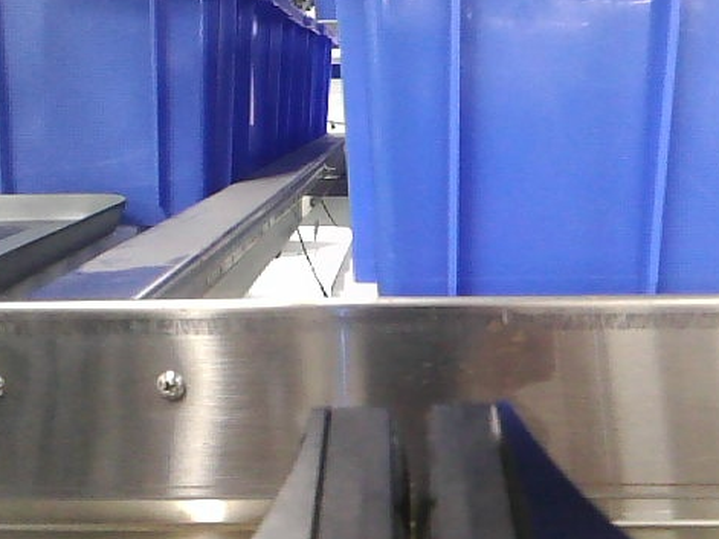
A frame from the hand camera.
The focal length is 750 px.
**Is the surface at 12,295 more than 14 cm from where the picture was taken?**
yes

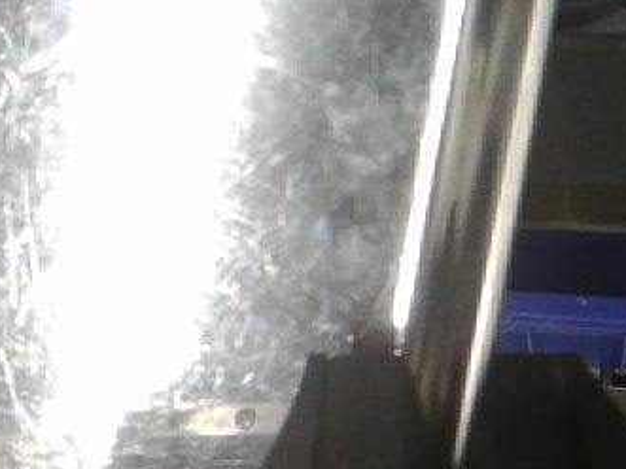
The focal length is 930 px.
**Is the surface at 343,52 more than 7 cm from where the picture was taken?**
yes

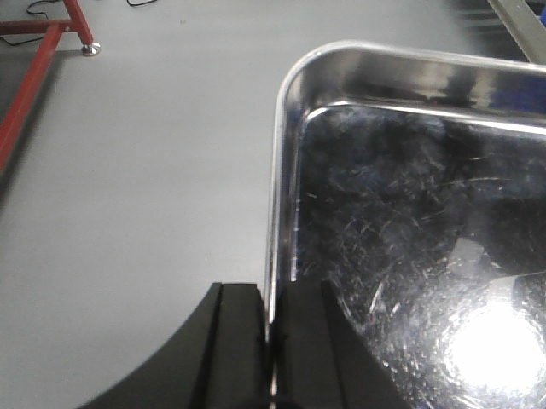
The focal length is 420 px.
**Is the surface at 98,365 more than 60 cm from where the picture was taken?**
yes

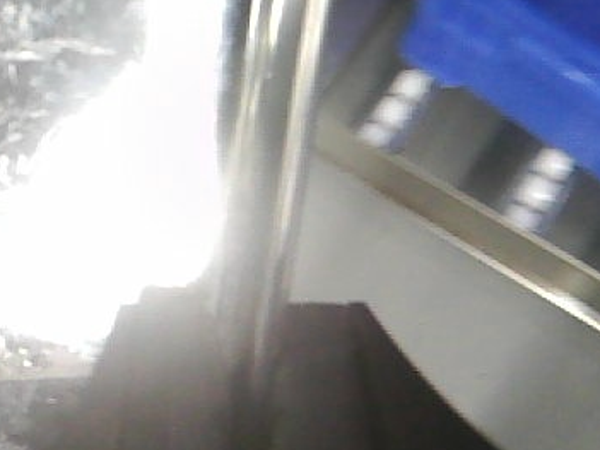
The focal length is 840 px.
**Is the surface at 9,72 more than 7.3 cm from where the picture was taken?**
yes

